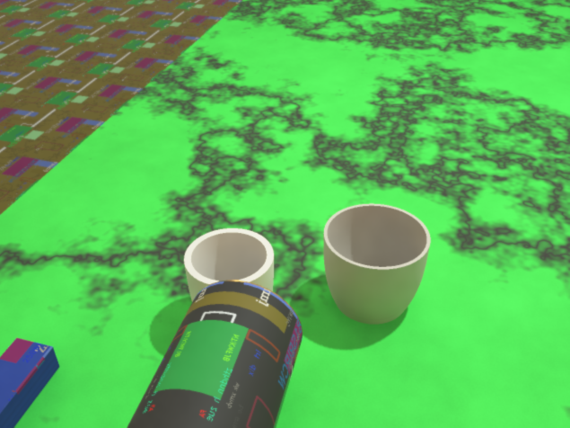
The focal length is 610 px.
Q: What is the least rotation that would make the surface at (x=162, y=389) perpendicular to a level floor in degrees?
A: 61
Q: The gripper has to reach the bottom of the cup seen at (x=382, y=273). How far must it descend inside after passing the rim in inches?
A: 1.8
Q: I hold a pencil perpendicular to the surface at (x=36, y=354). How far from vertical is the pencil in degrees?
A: 0
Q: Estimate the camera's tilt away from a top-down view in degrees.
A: 54
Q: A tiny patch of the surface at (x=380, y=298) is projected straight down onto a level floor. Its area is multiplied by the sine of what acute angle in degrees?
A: 6
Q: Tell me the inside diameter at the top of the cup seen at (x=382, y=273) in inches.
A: 2.4
